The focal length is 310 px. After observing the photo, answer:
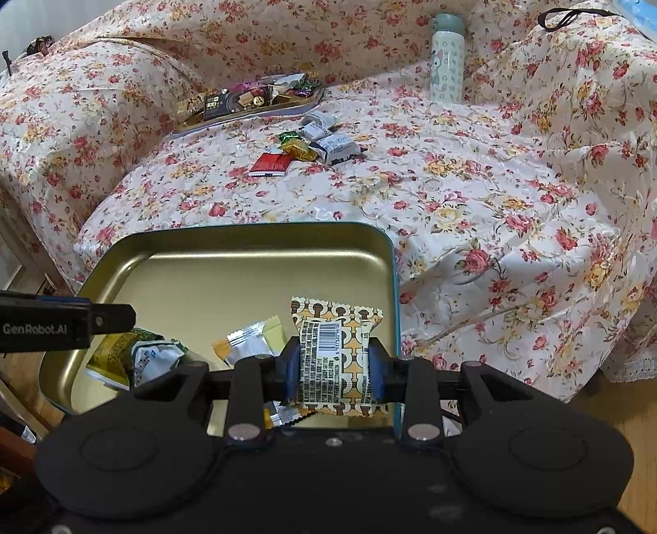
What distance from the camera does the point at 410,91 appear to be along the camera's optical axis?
22.19 inches

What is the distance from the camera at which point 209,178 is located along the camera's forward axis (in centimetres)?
38.5

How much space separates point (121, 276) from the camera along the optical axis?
0.955ft

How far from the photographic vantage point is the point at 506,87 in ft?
1.320

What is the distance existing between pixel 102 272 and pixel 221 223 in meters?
0.152

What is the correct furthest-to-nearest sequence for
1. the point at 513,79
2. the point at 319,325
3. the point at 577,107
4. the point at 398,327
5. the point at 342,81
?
the point at 342,81, the point at 513,79, the point at 577,107, the point at 398,327, the point at 319,325

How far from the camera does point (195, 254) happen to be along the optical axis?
29.9cm

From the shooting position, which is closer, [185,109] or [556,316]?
[556,316]

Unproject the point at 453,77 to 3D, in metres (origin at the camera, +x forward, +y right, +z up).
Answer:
(0.449, 0.213, 0.349)

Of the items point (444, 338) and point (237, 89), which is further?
point (237, 89)

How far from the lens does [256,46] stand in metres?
0.521

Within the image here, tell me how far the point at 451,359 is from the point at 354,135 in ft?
1.073

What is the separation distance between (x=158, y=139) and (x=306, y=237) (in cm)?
54.7

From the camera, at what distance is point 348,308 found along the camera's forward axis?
15.1 cm

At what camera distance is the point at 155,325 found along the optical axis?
0.244 metres

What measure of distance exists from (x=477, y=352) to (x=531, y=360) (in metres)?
0.064

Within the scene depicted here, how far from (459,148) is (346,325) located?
31.7 centimetres

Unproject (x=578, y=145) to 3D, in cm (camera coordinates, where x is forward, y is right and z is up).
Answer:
(25.3, 28.3, 14.6)

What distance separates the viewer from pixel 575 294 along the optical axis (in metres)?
0.238

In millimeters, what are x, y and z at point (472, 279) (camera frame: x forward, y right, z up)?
(246, 116, -8)

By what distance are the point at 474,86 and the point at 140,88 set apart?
2.232 feet

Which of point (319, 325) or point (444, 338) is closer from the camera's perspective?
point (319, 325)

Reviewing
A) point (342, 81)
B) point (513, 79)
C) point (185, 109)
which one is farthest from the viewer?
point (342, 81)
